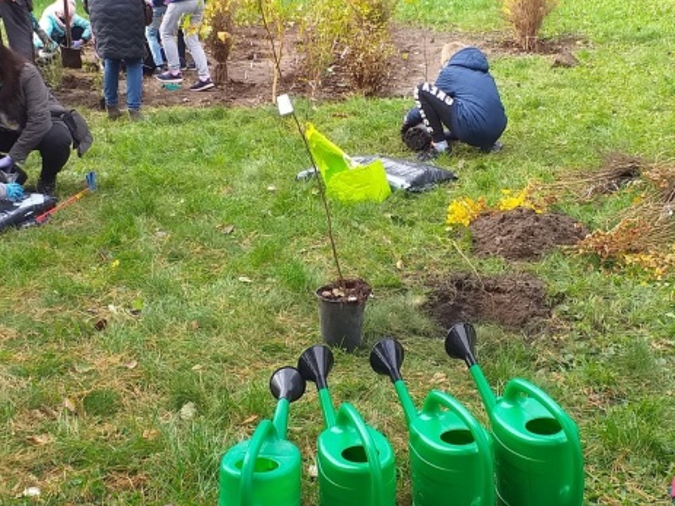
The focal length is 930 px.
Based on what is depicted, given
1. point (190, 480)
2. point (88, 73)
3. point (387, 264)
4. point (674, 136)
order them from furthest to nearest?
point (88, 73) → point (674, 136) → point (387, 264) → point (190, 480)

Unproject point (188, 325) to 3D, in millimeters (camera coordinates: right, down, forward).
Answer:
(-679, 333, 4311)

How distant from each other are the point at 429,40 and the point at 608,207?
686 cm

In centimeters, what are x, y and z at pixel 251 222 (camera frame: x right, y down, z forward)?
(-51, -18, 560)

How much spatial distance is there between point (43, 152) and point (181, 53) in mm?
4421

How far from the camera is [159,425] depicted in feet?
11.5

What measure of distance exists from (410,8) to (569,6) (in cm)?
242

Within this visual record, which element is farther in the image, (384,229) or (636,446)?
(384,229)

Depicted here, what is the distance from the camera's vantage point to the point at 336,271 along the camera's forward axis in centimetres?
487

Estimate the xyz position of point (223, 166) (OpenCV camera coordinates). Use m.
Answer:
(-0.81, -0.62, 6.72)

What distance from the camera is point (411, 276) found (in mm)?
4789

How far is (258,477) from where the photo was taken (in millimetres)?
2548

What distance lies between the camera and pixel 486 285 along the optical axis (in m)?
4.57

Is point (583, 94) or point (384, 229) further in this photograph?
point (583, 94)

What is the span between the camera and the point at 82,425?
11.6 ft

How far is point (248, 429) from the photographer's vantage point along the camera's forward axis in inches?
138

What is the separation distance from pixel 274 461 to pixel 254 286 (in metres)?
2.15

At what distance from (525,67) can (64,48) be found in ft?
16.0

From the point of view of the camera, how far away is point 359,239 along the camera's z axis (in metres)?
5.25

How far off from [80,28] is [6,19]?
239 centimetres

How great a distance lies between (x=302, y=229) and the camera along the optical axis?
5.48 metres

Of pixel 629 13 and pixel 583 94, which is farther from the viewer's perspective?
pixel 629 13

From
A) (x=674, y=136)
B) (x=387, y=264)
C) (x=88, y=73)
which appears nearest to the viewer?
(x=387, y=264)
